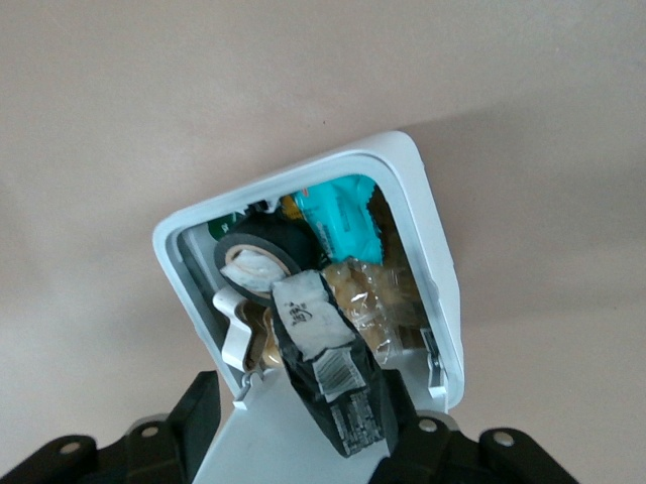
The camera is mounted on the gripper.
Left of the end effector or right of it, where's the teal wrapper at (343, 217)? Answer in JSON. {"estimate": "right"}
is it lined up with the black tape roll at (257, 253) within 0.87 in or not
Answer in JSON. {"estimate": false}
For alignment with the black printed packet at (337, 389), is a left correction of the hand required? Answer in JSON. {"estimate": false}
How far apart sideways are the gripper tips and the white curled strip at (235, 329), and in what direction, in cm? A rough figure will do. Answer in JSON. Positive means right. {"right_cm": -4}
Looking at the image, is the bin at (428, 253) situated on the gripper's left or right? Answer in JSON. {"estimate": "right"}
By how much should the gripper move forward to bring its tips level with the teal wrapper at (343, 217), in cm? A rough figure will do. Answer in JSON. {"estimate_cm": 4}
